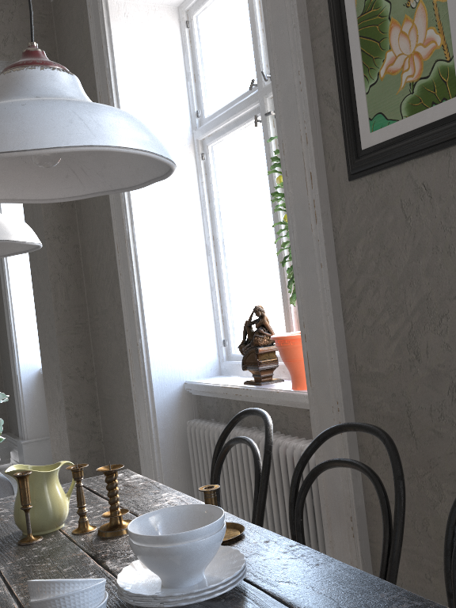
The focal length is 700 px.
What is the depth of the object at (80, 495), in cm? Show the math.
Edges: (78, 464), (84, 534)
Actual span ≈ 17.5 cm
Span in the image = √((84 - 78)² + (534 - 464)²) = 70 px
Depth = focal length · actual span / span in the image = 700 · 17.5 / 70 = 175.0 cm
